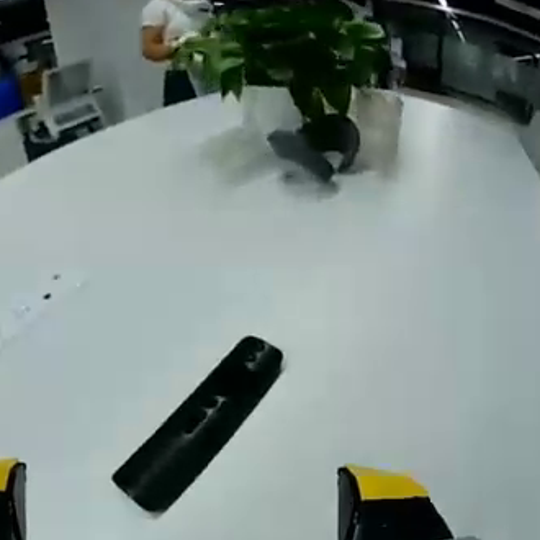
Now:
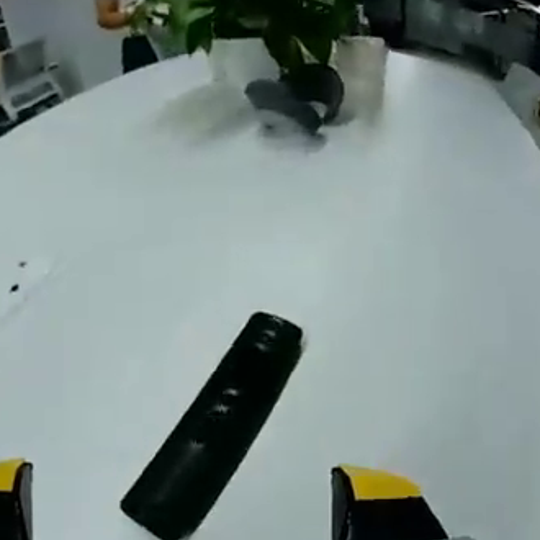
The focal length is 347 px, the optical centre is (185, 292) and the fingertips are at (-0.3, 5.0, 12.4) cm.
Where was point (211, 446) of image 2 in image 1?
[196, 437]
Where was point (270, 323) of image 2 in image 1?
[258, 346]
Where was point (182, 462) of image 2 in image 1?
[171, 446]
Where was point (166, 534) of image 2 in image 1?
[148, 504]
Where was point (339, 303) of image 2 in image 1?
[323, 335]
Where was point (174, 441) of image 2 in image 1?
[165, 430]
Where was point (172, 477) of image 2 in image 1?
[160, 457]
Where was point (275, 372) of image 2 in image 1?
[256, 386]
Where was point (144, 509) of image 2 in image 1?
[133, 482]
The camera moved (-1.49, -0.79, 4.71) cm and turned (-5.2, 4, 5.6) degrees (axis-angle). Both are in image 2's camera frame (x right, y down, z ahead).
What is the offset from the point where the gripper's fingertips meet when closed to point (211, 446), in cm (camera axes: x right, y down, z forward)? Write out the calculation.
Match in image 1: (196, 437)
Lens distortion: large, but it has little effect on this depth
With the camera's turn undone = (196, 437) rotated by (5.2, -4, -5.6) degrees = (184, 401)
Shift in y = 401 - 446 = -45 px
Pixels from centre = 401 - 292 = 109 px
Depth = (focal length · move down - pixels from centre · move ahead) / shift = (347 · (-0.79) - 109 · 4.71) / (-45) = (-274.13 - 513.39) / (-45) = -787.52 / (-45) = 17.5 cm
Right of the camera ≈ 1.4 cm
Down from the camera ≈ 8.4 cm
From the fingertips = (right, down, depth) - fingertips = (1.4, 8.4, 17.5) - (-0.3, 5.0, 12.4) = (1.7, 3.4, 5.1) cm
Would the fingertips close on that exact spot? no
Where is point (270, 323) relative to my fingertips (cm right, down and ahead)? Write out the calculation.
Match in image 1: (258, 346)
Lens distortion: small
With the camera's turn undone = (258, 346) rotated by (5.2, -4, -5.6) degrees = (236, 308)
Shift in x = 236 - 270 = -34 px
Pixels from centre = 236 - 185 = 51 px
Depth = (focal length · move right - pixels from centre · move ahead) / shift = (347 · (-1.49) - 51 · 4.71) / (-34) = (-517.03 - 240.21) / (-34) = -757.24 / (-34) = 22.3 cm
Right of the camera = (x - centre x) · depth / focal length = (270 - 185) · 22.3 / 347 = 5.5 cm
Down from the camera = (y - centre y) · depth / focal length = (323 - 292) · 22.3 / 347 = 2.0 cm
From the fingertips = (right, down, depth) - fingertips = (5.5, 2.0, 22.3) - (-0.3, 5.0, 12.4) = (5.8, -3.0, 9.9) cm
Would the fingertips close on that exact spot? no
